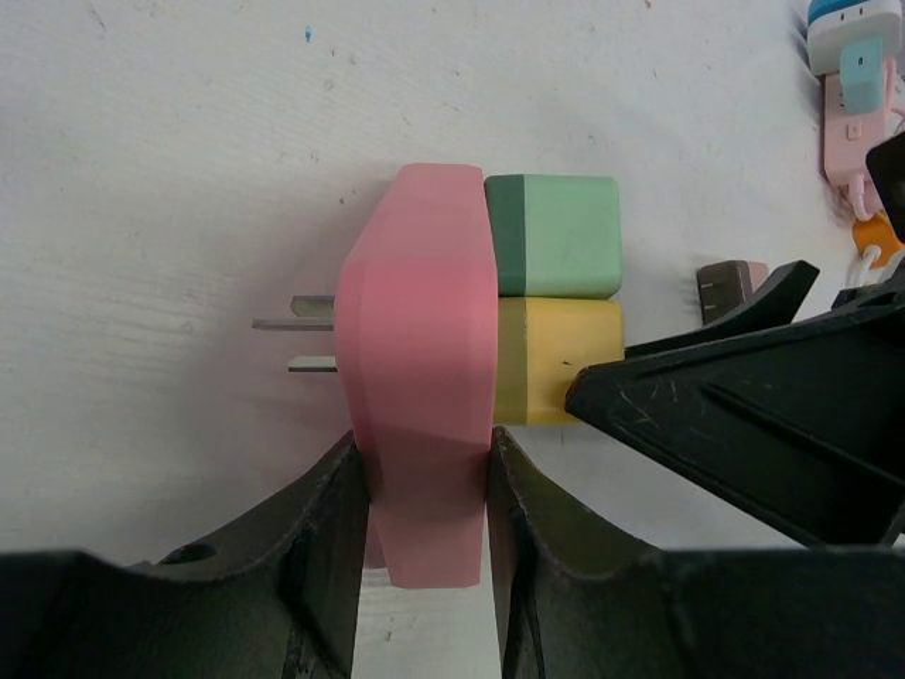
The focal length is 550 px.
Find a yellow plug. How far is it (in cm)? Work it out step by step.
Location: (552, 355)
Edges: (557, 424), (563, 299)
Size in pixels = √((563 - 557)² + (424 - 299)²) = 125 px
Actual size ≈ 3.9 cm
Depth = focal length × actual size / size in pixels = 550 × 3.9 / 125 = 17.2 cm
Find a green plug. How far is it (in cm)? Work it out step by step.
Location: (555, 234)
Edges: (553, 176), (553, 297)
Size in pixels = 297 - 176 = 121 px
Actual size ≈ 4.0 cm
Depth = focal length × actual size / size in pixels = 550 × 4.0 / 121 = 18.2 cm
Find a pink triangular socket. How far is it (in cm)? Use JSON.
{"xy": [420, 410], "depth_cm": 11.0}
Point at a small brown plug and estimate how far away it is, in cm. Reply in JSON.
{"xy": [728, 283], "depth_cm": 32.8}
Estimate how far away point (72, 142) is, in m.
0.157
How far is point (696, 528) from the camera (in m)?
0.315
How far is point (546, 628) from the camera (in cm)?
6.2
